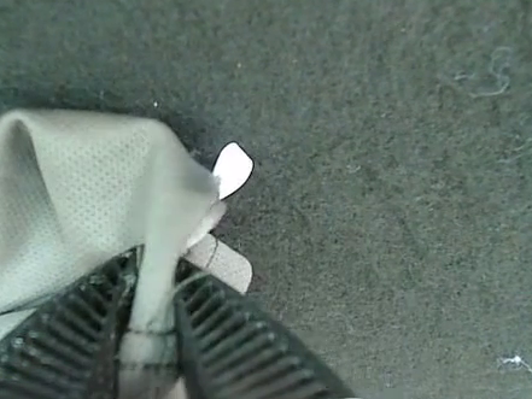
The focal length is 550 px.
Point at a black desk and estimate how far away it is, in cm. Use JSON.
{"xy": [391, 86], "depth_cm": 14.8}
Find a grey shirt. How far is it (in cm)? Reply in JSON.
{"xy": [6, 221], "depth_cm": 14.9}
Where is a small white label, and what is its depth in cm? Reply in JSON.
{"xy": [232, 169], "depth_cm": 15.2}
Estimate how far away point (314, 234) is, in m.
0.168
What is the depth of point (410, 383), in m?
0.200
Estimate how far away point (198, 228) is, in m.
0.146
